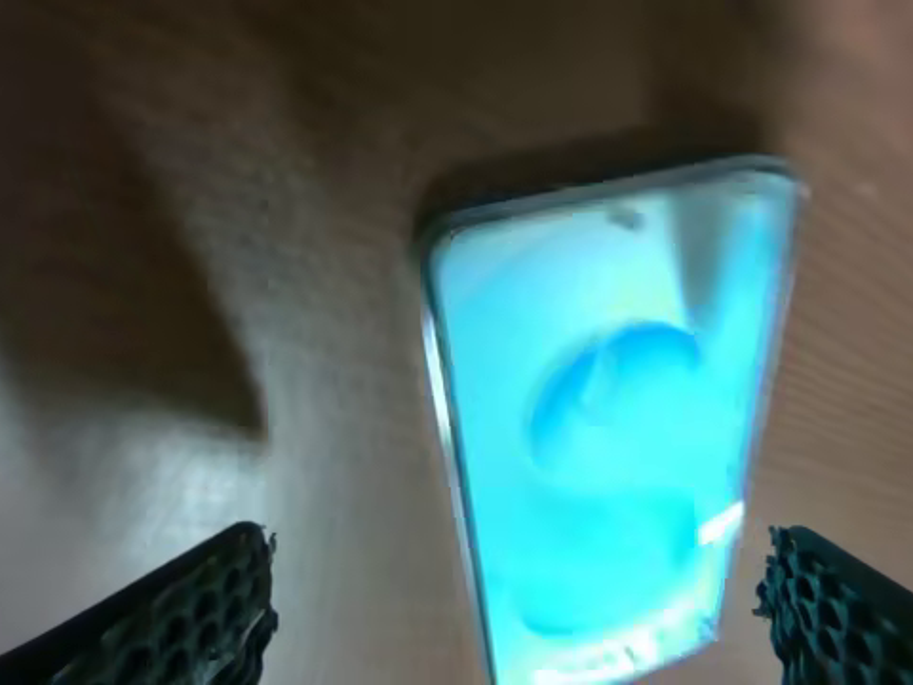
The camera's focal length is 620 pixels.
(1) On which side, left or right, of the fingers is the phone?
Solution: right
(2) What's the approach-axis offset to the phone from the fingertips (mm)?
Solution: 28
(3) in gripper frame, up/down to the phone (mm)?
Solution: up 35
